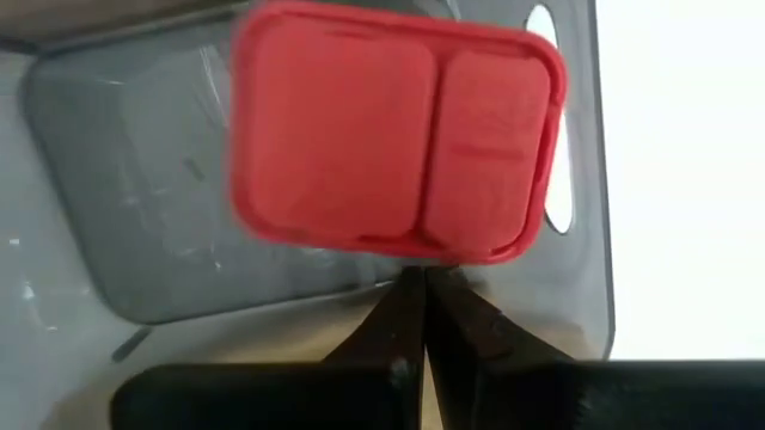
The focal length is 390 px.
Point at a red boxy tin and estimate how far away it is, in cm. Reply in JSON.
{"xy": [396, 142], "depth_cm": 7.5}
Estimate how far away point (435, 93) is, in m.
0.074
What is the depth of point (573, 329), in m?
0.178
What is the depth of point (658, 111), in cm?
16.0
